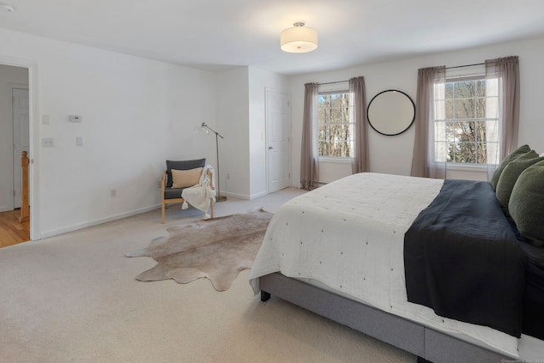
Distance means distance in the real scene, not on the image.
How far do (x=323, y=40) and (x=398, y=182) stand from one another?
87.9 inches

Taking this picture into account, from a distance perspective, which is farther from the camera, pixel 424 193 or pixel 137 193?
pixel 137 193

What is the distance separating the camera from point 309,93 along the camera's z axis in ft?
20.3

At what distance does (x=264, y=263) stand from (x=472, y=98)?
4517 millimetres

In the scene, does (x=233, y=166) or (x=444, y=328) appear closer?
(x=444, y=328)

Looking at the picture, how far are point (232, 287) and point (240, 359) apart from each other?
0.82 m

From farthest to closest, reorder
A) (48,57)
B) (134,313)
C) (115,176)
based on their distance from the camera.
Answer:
(115,176)
(48,57)
(134,313)

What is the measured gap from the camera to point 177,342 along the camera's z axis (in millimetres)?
1805

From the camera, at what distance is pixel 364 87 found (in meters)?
5.50

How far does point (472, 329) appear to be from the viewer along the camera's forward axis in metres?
1.35

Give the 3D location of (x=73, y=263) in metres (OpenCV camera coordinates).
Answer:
(-1.96, 0.81, 2.93)

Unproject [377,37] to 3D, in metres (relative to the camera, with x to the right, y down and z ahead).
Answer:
(1.39, -1.89, 3.90)

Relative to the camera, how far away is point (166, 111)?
5.13 metres

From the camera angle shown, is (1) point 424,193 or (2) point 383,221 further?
(1) point 424,193

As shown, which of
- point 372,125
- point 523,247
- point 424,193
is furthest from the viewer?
point 372,125

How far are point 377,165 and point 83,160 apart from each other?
4.81 m

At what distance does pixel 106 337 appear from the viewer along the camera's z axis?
1855mm

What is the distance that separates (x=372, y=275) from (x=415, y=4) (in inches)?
109

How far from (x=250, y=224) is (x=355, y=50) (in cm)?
304

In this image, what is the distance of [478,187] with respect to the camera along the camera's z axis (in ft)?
8.89

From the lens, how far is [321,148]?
21.0 ft

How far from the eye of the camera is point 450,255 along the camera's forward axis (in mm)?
1400

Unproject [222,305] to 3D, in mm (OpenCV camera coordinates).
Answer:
(-364, 917, 2191)
